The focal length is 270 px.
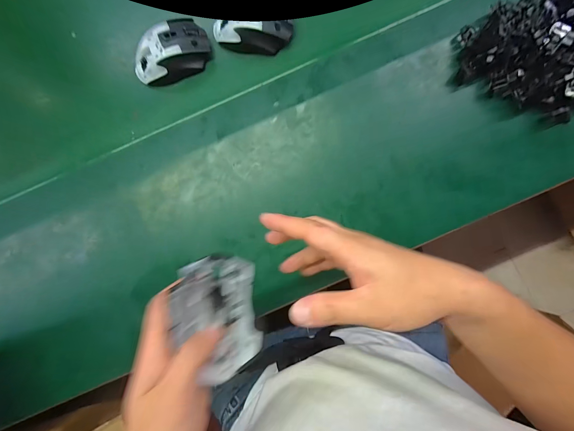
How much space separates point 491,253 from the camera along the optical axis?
3.371 feet

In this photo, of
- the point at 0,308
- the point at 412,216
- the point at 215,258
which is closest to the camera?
the point at 215,258

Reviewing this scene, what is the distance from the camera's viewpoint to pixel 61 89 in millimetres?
1014

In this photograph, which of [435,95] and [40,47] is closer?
[435,95]

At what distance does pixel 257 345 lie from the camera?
0.792 ft

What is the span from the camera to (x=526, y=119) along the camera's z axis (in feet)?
1.189

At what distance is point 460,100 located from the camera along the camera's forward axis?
0.373 m

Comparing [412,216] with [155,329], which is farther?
[412,216]

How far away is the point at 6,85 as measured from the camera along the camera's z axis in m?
0.838

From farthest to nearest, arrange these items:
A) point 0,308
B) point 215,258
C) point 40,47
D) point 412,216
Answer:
point 40,47 > point 0,308 > point 412,216 > point 215,258

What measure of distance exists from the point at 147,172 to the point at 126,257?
0.426 ft

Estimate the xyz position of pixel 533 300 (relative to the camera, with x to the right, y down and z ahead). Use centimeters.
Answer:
(91.9, 31.8, 99.1)

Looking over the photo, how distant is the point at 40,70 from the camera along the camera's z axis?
929mm

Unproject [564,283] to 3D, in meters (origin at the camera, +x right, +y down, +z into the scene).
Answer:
(1.016, 0.250, 0.974)

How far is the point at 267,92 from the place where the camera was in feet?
1.244

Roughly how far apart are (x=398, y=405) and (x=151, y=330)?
0.232m

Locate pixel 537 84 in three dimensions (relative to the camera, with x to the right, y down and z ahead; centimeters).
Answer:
(31.6, -16.6, 33.6)

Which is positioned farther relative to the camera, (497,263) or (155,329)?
(497,263)

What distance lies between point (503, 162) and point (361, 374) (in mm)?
339

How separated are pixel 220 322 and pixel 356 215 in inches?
8.82

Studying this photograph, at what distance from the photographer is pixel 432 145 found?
1.229 ft

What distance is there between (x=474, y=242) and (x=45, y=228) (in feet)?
4.094

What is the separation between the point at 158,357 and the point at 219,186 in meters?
0.227
